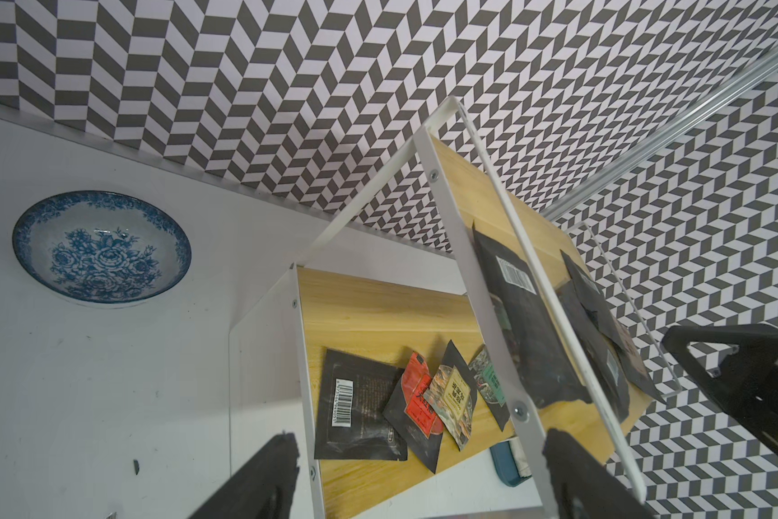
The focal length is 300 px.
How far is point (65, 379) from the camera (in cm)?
26.9
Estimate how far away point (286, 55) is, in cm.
36.3
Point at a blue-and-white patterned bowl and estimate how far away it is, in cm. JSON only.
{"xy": [97, 245], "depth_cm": 30.9}
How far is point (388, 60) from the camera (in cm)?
40.3
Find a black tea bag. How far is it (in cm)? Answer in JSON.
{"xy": [356, 433], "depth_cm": 25.1}
